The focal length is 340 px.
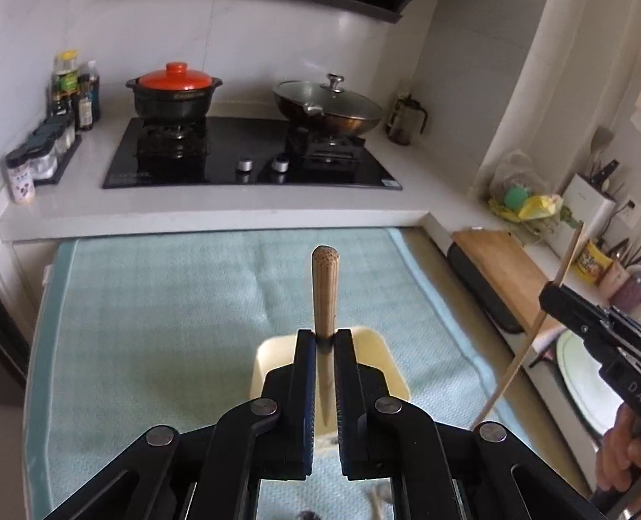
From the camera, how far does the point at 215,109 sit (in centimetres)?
102.4

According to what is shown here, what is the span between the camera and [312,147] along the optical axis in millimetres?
890

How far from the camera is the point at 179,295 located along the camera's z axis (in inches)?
21.45

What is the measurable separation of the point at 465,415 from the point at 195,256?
1.874ft

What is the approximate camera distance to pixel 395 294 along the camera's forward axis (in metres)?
0.68

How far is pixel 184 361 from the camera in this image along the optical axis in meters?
0.46

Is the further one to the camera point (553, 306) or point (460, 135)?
point (460, 135)

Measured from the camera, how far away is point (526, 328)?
575mm

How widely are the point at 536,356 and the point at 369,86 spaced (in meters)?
1.07

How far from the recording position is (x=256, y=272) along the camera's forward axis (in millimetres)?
632

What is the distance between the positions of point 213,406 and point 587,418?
2.117 feet

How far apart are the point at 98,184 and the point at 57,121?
25.5cm

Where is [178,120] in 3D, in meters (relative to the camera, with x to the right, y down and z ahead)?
(-0.349, -0.340, 0.726)

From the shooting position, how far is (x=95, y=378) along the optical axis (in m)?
0.39

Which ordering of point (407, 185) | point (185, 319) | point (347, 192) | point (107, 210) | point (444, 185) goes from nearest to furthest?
point (185, 319), point (107, 210), point (347, 192), point (407, 185), point (444, 185)

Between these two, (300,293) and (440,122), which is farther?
(440,122)

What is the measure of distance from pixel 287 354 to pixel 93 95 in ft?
3.21

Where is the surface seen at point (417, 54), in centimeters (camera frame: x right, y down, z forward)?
(37.9, -80.2, 110.3)

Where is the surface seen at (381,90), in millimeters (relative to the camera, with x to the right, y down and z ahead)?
(237, -658, 1180)

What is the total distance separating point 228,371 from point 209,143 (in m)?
0.64

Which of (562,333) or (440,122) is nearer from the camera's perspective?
(562,333)

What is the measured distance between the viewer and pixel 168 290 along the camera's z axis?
54.7 centimetres

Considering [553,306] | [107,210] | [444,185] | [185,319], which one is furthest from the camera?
[444,185]
